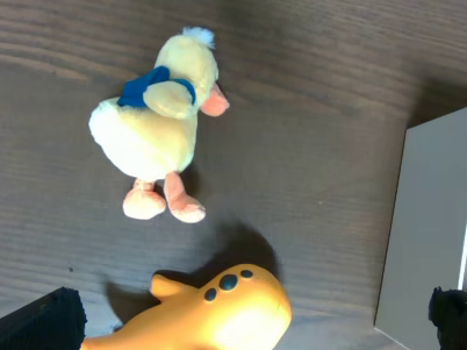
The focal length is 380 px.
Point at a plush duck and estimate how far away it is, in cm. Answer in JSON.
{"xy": [143, 121], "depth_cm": 26.1}
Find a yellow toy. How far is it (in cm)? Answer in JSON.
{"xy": [218, 320], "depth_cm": 25.7}
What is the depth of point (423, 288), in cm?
28.0
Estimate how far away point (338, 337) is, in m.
0.332
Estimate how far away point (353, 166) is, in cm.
34.9
